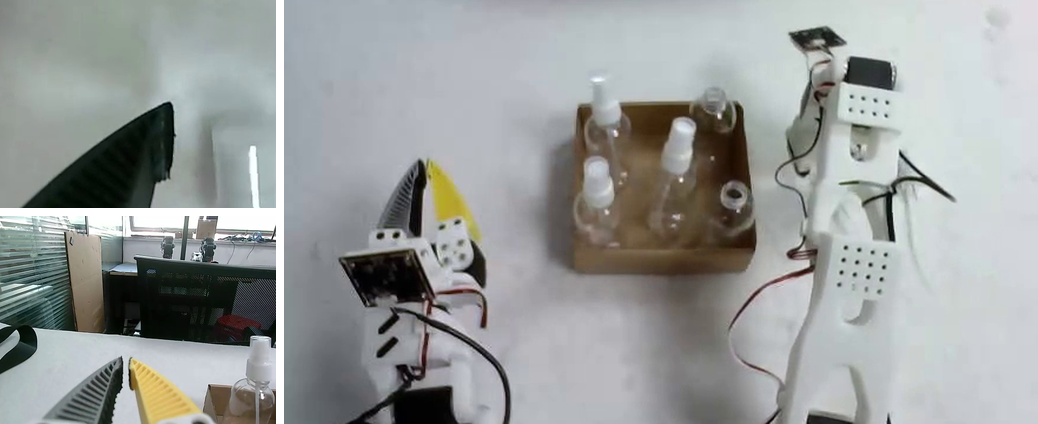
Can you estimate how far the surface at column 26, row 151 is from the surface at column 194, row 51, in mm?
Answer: 72 millimetres
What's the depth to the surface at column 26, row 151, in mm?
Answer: 181 millimetres
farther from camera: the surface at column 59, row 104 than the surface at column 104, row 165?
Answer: yes
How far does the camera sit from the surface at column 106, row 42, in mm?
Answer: 160 millimetres
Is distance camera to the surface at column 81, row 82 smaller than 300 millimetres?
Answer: yes
